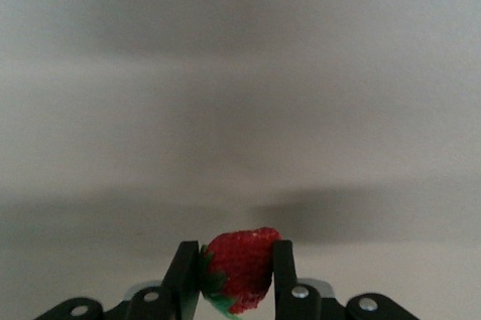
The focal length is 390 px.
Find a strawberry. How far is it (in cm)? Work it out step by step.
Position in the image: (240, 269)
Edge pixels: (225, 315), (243, 230)
Apparent size = √((243 - 225)² + (315 - 230)²) = 87 px
True size ≈ 3.2 cm
Distance from the camera = focal length · true size / apparent size = 390 · 3.2 / 87 = 14.3 cm
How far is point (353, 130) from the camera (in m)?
0.163
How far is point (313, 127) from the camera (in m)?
0.163
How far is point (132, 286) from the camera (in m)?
0.207
